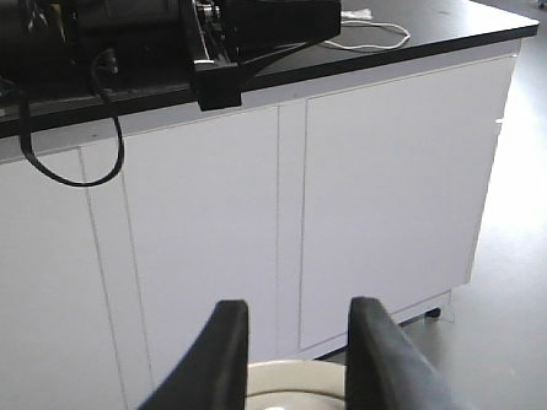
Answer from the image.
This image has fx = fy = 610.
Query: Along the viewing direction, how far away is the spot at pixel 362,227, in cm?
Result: I'd estimate 127.6 centimeters.
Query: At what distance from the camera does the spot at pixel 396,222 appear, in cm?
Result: The depth is 131.6 centimeters.
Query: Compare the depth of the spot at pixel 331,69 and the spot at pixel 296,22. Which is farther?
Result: It's the spot at pixel 331,69.
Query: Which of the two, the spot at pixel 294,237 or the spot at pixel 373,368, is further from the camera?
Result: The spot at pixel 294,237, it's more distant.
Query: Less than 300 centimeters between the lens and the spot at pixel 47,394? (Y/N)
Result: Y
